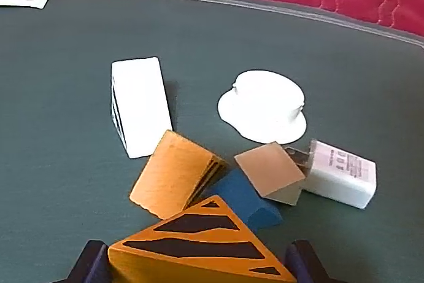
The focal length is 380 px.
Tell me how wide the tan wedge at (270, 175) is. A rough figure will do. Don't use digits. thirty-eight millimetres
